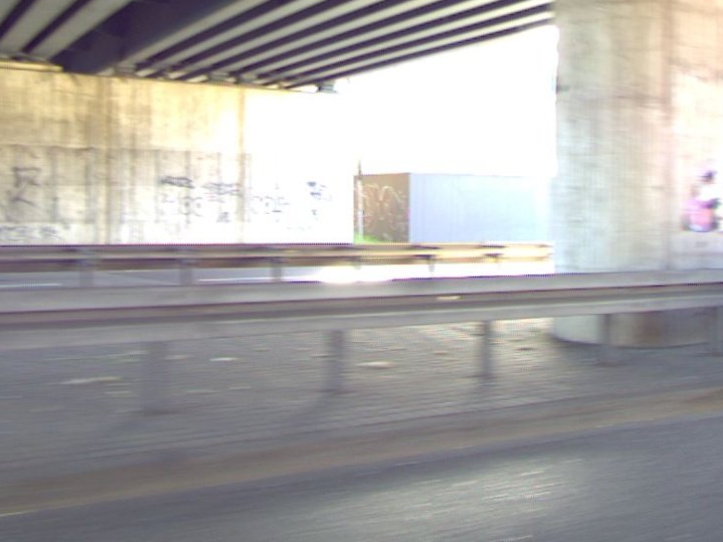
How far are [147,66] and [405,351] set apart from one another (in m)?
25.7

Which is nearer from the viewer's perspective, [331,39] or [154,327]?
[154,327]

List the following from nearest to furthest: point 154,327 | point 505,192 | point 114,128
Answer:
1. point 154,327
2. point 114,128
3. point 505,192

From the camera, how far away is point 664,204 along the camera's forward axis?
9.40 metres

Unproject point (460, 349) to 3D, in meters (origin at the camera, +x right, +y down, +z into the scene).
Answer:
(0.79, 0.60, 8.20)

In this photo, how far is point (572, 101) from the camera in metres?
9.32

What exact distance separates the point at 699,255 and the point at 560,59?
7.31 ft

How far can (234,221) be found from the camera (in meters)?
29.0

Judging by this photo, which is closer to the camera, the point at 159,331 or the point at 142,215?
the point at 159,331

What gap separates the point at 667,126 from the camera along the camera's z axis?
9.36m

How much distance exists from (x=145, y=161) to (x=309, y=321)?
72.2 feet

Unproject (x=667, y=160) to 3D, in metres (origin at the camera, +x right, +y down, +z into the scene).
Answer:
(2.80, -1.00, 9.37)

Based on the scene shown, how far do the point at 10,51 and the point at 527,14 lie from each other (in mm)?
16281

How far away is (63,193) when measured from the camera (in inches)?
1012

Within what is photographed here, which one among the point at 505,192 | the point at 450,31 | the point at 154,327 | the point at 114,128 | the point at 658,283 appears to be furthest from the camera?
the point at 505,192

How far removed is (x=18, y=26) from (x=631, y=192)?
56.5ft

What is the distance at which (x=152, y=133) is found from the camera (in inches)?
1068

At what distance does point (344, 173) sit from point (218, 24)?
986 centimetres

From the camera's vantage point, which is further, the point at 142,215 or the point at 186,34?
the point at 142,215

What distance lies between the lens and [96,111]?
26.2 m

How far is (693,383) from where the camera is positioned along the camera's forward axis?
7.49m

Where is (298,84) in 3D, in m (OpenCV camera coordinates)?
(-1.99, -5.59, 30.11)

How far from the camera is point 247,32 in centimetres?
2340
